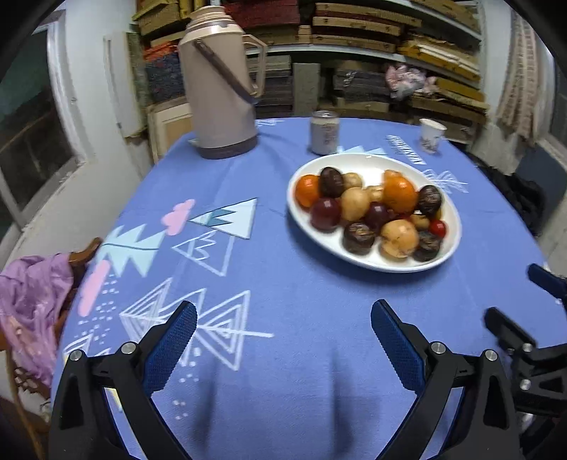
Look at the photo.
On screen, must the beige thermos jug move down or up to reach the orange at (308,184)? down
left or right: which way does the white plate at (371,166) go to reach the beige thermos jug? left
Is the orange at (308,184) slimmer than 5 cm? yes
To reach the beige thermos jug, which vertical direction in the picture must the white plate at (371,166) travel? up
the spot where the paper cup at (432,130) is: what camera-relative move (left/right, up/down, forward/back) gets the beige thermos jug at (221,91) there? right by 50.9 cm, then down by 2.0 cm, then forward by 5.4 cm
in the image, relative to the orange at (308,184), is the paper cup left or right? right
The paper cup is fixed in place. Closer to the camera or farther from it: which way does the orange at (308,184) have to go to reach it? farther
